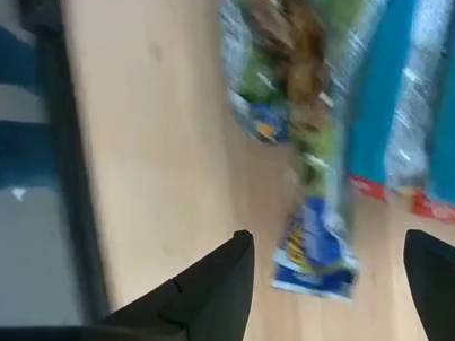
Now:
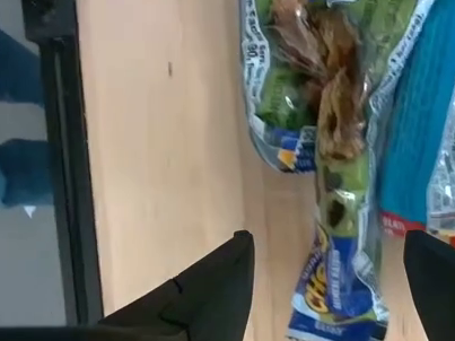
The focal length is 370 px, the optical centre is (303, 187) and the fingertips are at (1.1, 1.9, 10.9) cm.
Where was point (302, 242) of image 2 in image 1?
[282, 204]
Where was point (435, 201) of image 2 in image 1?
[393, 163]
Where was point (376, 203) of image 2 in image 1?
[345, 168]
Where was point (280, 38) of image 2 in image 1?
[258, 24]
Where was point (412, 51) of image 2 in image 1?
[374, 34]
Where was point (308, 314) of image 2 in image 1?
[290, 266]
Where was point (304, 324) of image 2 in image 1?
[286, 276]
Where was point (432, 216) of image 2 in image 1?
[391, 176]
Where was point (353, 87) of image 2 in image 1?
[321, 67]
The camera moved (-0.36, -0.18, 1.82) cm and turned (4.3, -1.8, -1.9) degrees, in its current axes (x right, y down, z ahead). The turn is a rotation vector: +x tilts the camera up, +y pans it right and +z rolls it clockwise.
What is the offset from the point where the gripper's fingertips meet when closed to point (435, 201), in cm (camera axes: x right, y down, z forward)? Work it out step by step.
Same point in image 1: (393, 163)
Lens distortion: small
Corrected for the turn = (393, 163) rotated by (-4.3, 1.8, 1.9) degrees = (406, 194)
Shift in x = 406 - 435 = -29 px
Pixels from centre = 406 - 303 = 103 px
Depth = (focal length × move right - pixels from centre × move ahead) / shift = (370 × (-0.36) - 103 × 1.82) / (-29) = (-133.2 - 187.46) / (-29) = -320.66 / (-29) = 11.1 cm
Right of the camera = (x - centre x) × depth / focal length = (435 - 303) × 11.1 / 370 = 4.0 cm
Down from the camera = (y - centre y) × depth / focal length = (201 - 187) × 11.1 / 370 = 0.4 cm
Offset = (right, down, depth) - fingertips = (4.0, 0.4, 11.1) - (1.1, 1.9, 10.9) = (2.9, -1.5, 0.2) cm
Between the fingers? maybe
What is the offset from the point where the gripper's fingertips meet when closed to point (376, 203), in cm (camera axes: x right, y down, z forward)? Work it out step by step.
Same point in image 1: (345, 168)
Lens distortion: small
Corrected for the turn = (345, 168) rotated by (-4.3, 1.8, 1.9) degrees = (357, 197)
Shift in x = 357 - 376 = -19 px
Pixels from centre = 357 - 303 = 54 px
Depth = (focal length × move right - pixels from centre × move ahead) / shift = (370 × (-0.36) - 54 × 1.82) / (-19) = (-133.2 - 98.28) / (-19) = -231.48 / (-19) = 12.2 cm
Right of the camera = (x - centre x) × depth / focal length = (376 - 303) × 12.2 / 370 = 2.4 cm
Down from the camera = (y - centre y) × depth / focal length = (203 - 187) × 12.2 / 370 = 0.5 cm
Offset = (right, down, depth) - fingertips = (2.4, 0.5, 12.2) - (1.1, 1.9, 10.9) = (1.3, -1.4, 1.3) cm
Between the fingers? no
